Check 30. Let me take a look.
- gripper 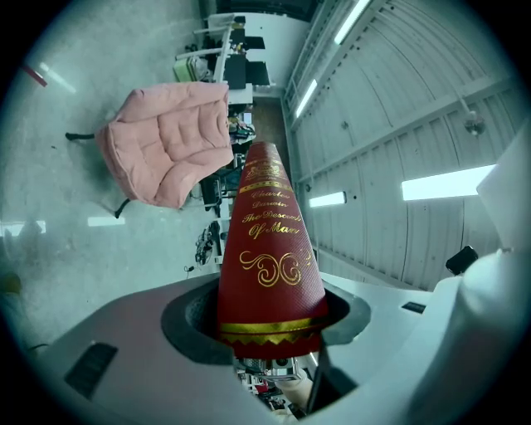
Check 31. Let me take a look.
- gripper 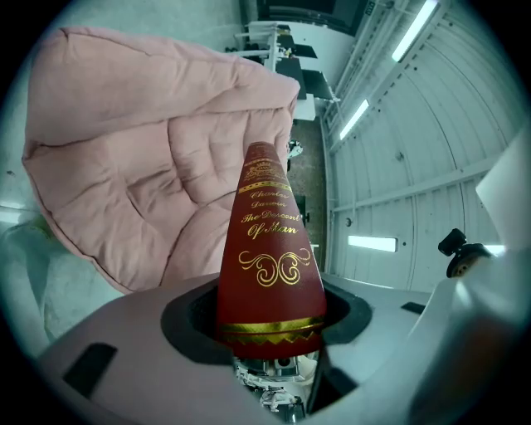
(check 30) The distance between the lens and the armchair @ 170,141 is 64 cm.
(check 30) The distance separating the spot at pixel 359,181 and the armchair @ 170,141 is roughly 253 cm.
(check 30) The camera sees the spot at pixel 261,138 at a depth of 375 cm.
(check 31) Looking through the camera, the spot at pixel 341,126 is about 290 cm away.
